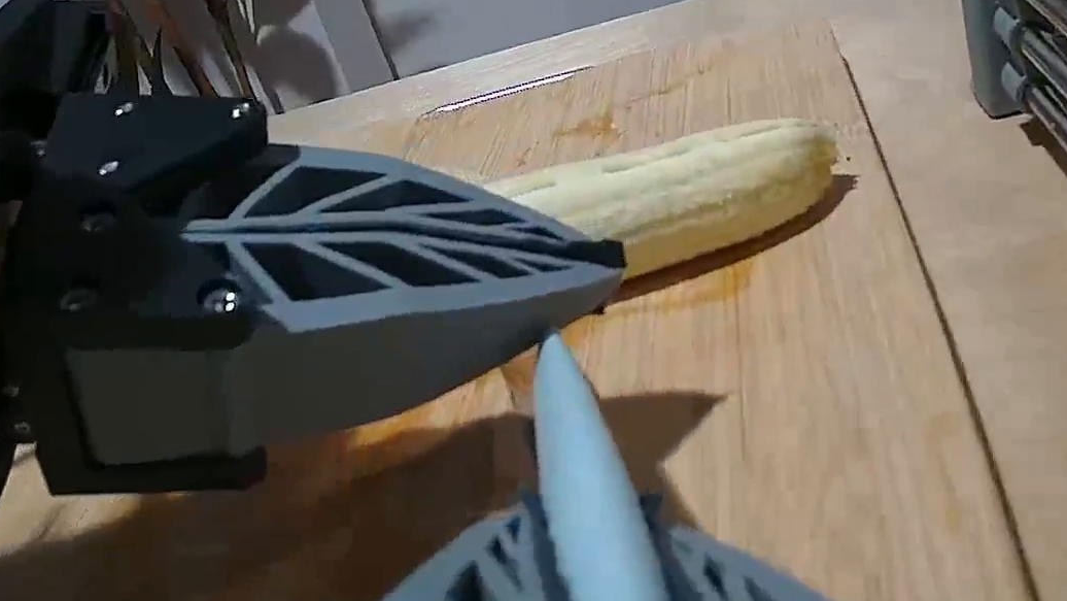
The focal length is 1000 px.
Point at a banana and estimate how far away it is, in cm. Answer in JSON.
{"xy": [700, 193], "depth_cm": 22.3}
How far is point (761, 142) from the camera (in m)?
0.230
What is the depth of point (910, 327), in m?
0.191
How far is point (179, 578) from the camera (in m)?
0.189
